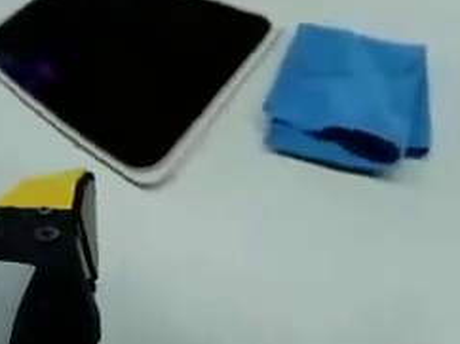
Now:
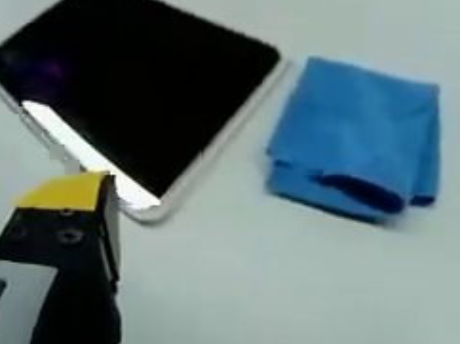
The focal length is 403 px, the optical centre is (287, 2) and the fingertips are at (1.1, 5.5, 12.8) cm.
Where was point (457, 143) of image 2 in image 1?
[447, 102]
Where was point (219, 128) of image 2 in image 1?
[215, 92]
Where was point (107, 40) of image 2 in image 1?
[101, 19]
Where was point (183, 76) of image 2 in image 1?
[177, 48]
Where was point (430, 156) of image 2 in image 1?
[421, 111]
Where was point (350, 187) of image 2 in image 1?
[347, 140]
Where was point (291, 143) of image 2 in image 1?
[287, 102]
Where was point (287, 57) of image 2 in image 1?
[278, 26]
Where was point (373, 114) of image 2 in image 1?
[365, 74]
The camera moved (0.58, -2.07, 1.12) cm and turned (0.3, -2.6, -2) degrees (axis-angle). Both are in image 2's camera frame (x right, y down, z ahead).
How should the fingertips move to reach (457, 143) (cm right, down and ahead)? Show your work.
Same point in image 1: (447, 102)
Lens distortion: too large to triangulate
Estimated depth ≈ 23.4 cm
Right of the camera ≈ 11.0 cm
Down from the camera ≈ 9.2 cm
From the fingertips = (right, down, depth) − fingertips = (11.0, 9.2, 23.4) − (1.1, 5.5, 12.8) = (9.9, 3.7, 10.6) cm
Between the fingers? no
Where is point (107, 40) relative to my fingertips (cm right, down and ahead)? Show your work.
Same point in image 1: (101, 19)
Lens distortion: too large to triangulate
Estimated depth ≈ 30.7 cm
Right of the camera ≈ -14.9 cm
Down from the camera ≈ 3.2 cm
From the fingertips = (right, down, depth) − fingertips = (-14.9, 3.2, 30.7) − (1.1, 5.5, 12.8) = (-16.0, -2.3, 17.9) cm
Between the fingers? no
